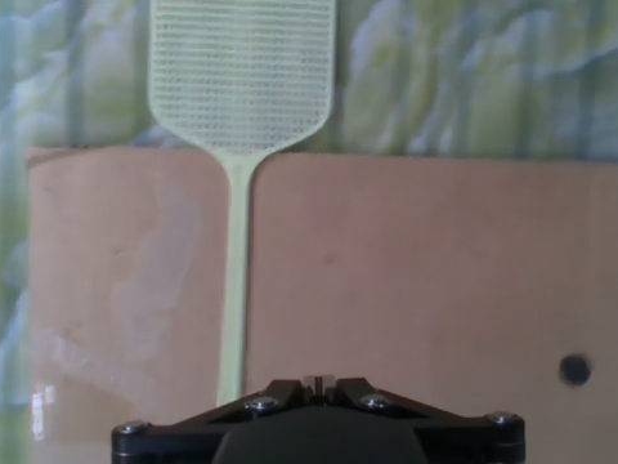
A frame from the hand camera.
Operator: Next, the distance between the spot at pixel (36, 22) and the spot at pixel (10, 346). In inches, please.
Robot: 7.7 inches
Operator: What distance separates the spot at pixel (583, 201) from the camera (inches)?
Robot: 14.4 inches
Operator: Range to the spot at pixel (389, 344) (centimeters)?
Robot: 37.2 centimeters
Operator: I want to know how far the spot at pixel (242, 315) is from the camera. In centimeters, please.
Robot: 36.5 centimeters
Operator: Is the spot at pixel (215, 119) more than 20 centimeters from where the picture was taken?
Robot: yes
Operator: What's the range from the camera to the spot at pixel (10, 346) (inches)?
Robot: 14.6 inches
